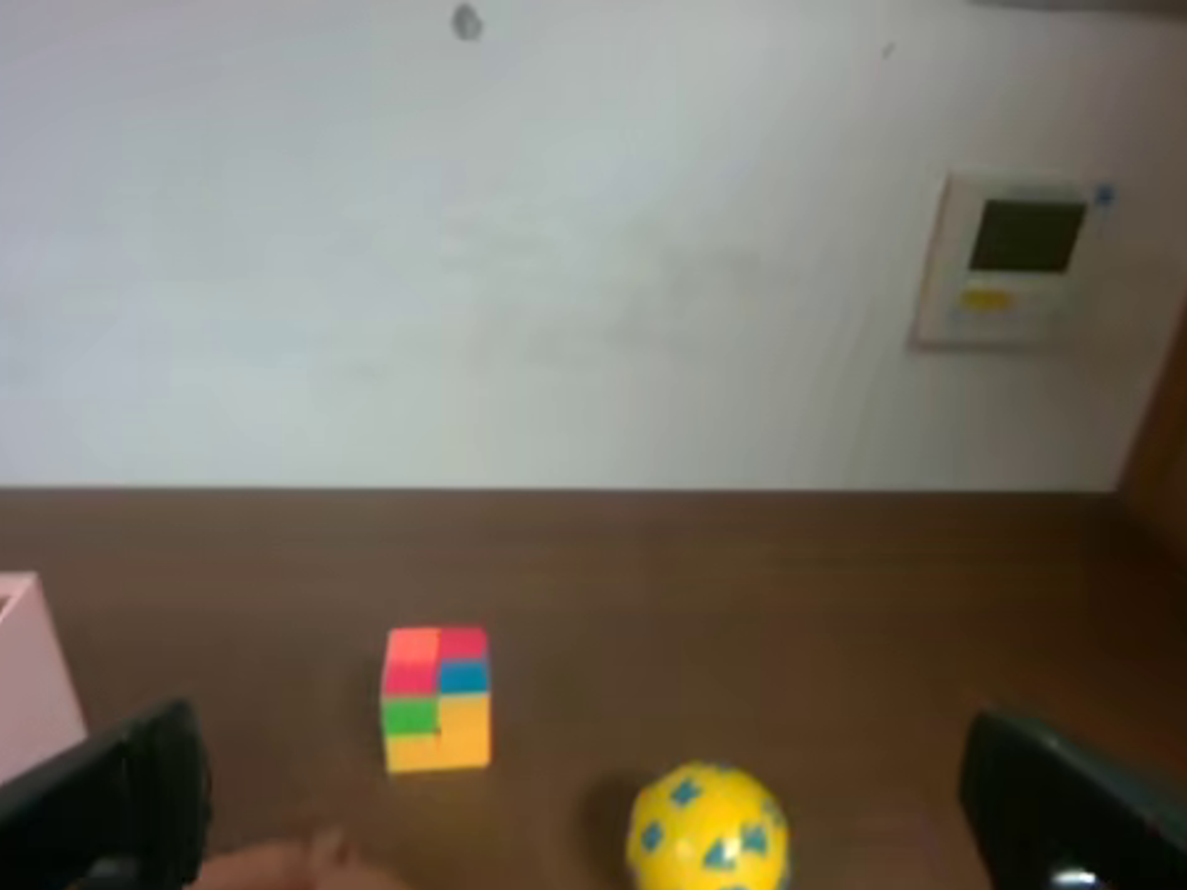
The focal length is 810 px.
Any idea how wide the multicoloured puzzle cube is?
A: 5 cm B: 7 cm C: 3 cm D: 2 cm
A: 5 cm
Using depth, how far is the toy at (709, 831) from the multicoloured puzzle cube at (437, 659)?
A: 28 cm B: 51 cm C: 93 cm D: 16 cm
D: 16 cm
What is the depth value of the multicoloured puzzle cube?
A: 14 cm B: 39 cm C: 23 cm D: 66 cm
B: 39 cm
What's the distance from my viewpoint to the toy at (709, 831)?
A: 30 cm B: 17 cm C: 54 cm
A: 30 cm
